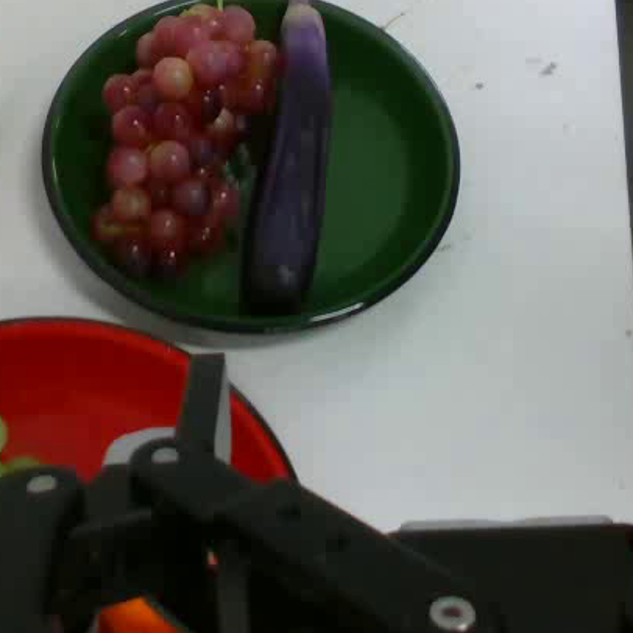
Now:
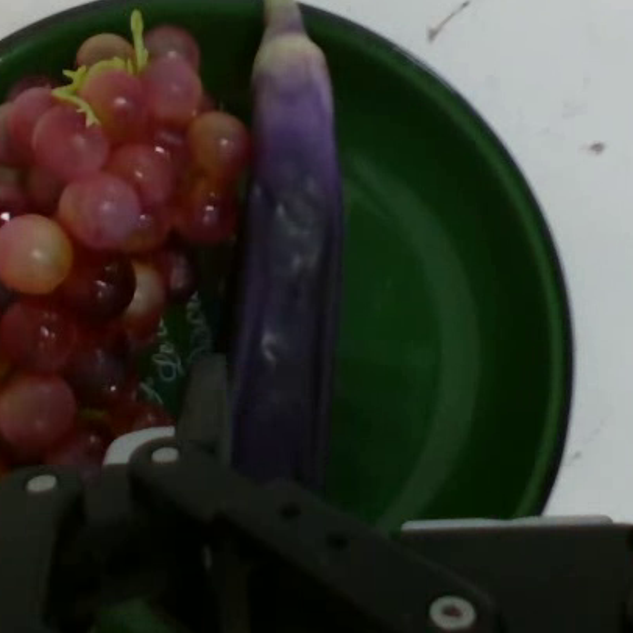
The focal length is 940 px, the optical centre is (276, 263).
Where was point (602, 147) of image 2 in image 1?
[482, 85]
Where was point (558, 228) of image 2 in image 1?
[458, 125]
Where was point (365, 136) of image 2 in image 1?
[345, 72]
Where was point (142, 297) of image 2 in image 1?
[223, 122]
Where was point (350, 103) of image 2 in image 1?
[336, 53]
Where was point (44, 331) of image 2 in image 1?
[177, 117]
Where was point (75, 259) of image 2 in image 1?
[193, 83]
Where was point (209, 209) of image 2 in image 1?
[258, 87]
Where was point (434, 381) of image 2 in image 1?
[386, 197]
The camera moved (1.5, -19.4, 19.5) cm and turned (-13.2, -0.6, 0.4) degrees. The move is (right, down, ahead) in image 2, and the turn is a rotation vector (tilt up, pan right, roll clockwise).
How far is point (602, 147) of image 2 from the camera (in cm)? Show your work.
Same point in image 1: (482, 85)
Lens distortion: small
Corrected for the turn = (482, 85) rotated by (13.2, 0.6, -0.4) degrees = (506, -156)
Parallax in y = -156 - 147 = -303 px
Pixels from centre = -156 - 263 = -419 px
Depth = (focal length * move down - pixels from centre * move ahead) / parallax = (940 * (-19.4) - (-419) * 19.5) / (-303) = (-18236 - (-8170.5)) / (-303) = -10065.5 / (-303) = 33.2 cm
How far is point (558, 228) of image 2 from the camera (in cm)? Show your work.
Same point in image 1: (458, 125)
Lens distortion: small
Corrected for the turn = (458, 125) rotated by (13.2, 0.6, -0.4) degrees = (478, -110)
Parallax in y = -110 - 228 = -338 px
Pixels from centre = -110 - 263 = -373 px
Depth = (focal length * move down - pixels from centre * move ahead) / parallax = (940 * (-19.4) - (-373) * 19.5) / (-338) = (-18236 - (-7273.5)) / (-338) = -10962.5 / (-338) = 32.4 cm
